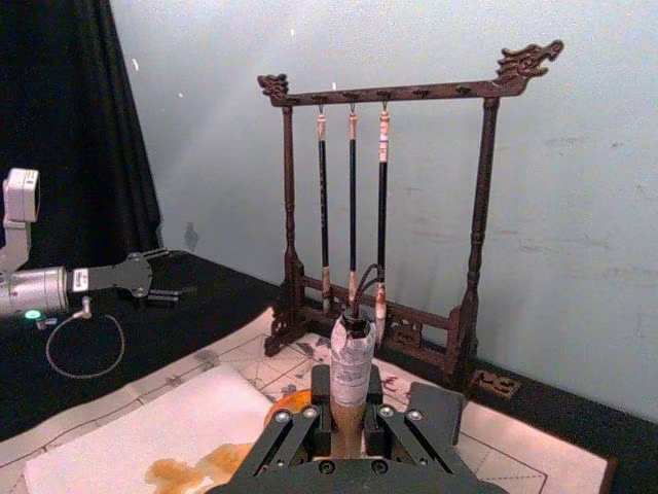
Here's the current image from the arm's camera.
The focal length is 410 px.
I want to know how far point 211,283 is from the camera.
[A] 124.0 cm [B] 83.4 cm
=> B
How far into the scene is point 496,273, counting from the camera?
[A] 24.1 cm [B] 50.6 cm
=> B
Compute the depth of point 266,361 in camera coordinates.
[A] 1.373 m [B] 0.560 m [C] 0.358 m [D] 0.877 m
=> B
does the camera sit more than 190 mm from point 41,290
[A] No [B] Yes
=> B
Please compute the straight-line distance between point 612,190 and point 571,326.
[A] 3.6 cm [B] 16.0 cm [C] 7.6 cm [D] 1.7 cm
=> B
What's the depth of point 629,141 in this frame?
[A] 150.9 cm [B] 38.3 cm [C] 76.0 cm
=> B
